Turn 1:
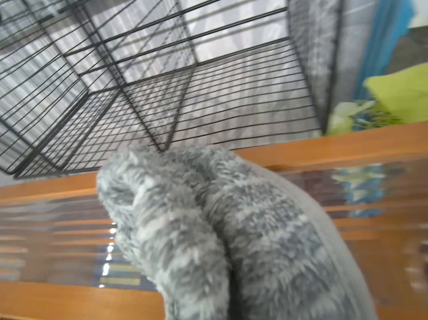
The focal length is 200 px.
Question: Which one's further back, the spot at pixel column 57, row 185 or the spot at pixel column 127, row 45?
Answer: the spot at pixel column 127, row 45

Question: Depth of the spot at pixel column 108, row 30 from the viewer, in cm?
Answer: 29.5 cm

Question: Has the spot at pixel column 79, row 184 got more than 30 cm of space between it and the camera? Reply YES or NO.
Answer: NO

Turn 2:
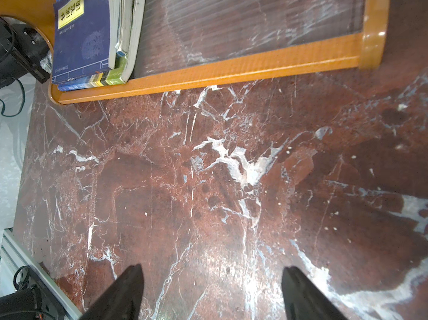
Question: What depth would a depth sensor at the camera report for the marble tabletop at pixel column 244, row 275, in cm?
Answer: 18.5 cm

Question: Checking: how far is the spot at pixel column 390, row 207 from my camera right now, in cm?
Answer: 13.6 cm

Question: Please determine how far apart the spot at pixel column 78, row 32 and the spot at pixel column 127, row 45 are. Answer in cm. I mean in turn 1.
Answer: 7.2 cm

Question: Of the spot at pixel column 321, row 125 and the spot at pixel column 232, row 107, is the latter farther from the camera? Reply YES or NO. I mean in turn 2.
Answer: YES

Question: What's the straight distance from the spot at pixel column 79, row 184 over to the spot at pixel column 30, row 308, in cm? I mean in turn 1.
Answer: 9.0 cm

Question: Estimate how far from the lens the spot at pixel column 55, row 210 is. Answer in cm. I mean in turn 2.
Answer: 41.2 cm

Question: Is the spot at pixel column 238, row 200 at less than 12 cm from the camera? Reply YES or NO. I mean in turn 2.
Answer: NO

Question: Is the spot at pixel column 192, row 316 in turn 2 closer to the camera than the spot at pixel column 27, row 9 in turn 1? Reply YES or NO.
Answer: YES

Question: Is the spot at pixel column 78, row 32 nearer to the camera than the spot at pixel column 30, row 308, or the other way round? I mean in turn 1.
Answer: the spot at pixel column 30, row 308

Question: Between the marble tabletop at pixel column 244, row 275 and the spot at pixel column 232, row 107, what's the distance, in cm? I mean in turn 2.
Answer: 15.2 cm

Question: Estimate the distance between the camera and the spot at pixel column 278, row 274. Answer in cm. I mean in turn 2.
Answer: 17.0 cm

